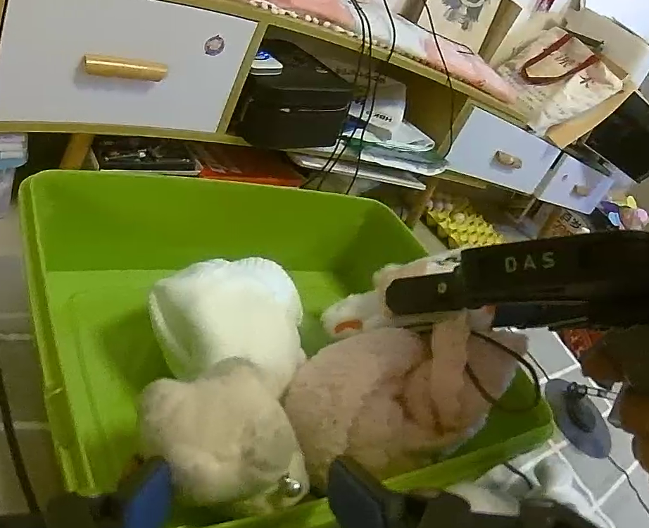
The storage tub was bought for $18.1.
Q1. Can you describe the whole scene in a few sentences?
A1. Several soft toys in white, cream and pale pink sit in a bright green plastic container on a tiled floor. A black tool marked DAS reaches in from the right, and dark gripper tips show at the bottom edge. Behind them is low wooden furniture with white drawers, papers, bags and hanging black cables.

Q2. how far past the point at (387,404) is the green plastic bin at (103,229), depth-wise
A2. 0.060 m

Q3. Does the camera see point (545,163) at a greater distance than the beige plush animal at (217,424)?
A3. Yes

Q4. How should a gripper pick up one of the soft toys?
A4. Close gently around its thick body and lift slowly, keeping clear of any cables.

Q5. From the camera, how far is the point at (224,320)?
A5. 0.225 m

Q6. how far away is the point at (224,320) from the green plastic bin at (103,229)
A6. 0.108 m

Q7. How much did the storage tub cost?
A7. $18.1

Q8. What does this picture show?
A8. It shows a handheld or robotic gripper setup working over a container of fluffy toys in a cluttered room.

